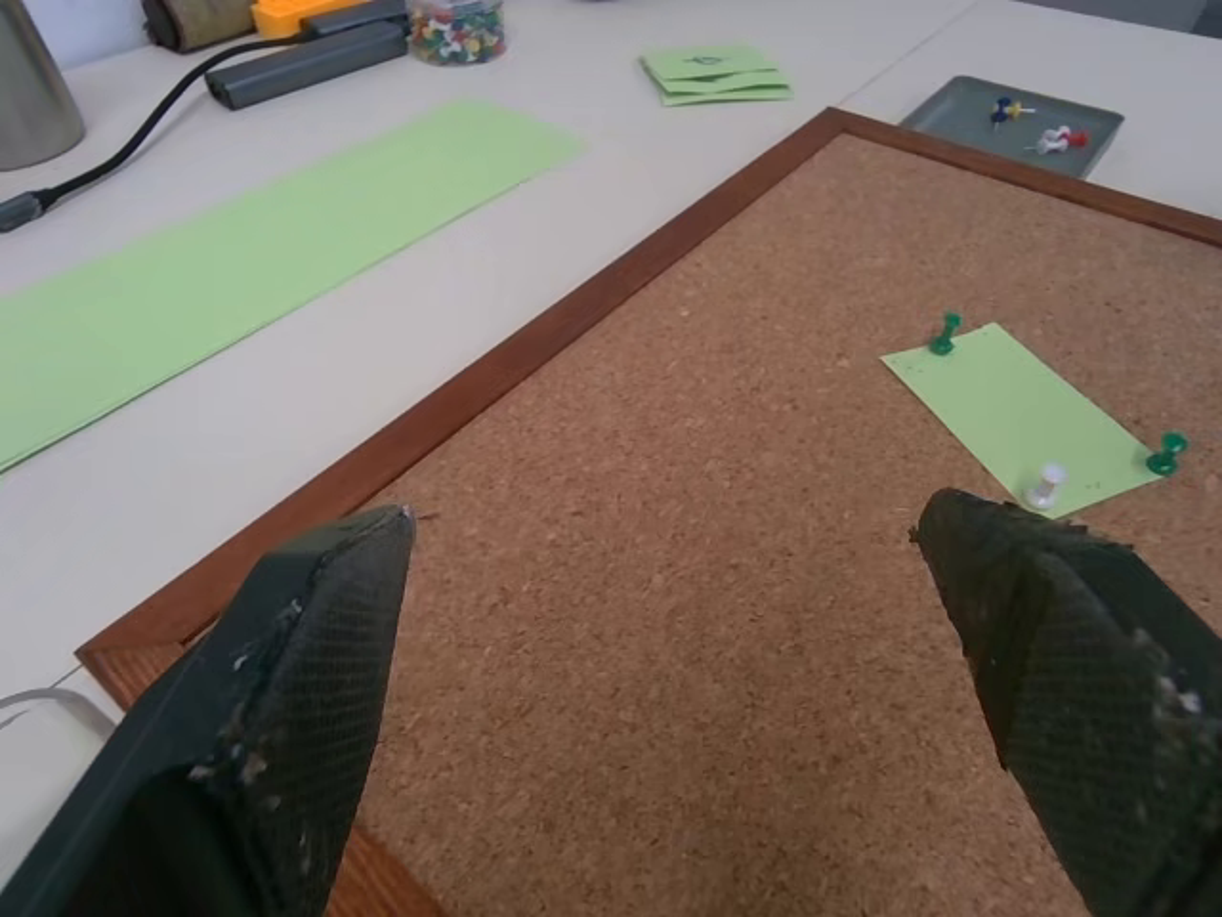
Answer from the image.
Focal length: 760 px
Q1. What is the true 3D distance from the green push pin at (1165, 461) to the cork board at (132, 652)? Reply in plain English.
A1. The actual distance between the green push pin at (1165, 461) and the cork board at (132, 652) is close to 283 mm.

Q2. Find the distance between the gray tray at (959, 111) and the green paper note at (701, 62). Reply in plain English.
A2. The straight-line distance between the gray tray at (959, 111) and the green paper note at (701, 62) is 155 mm.

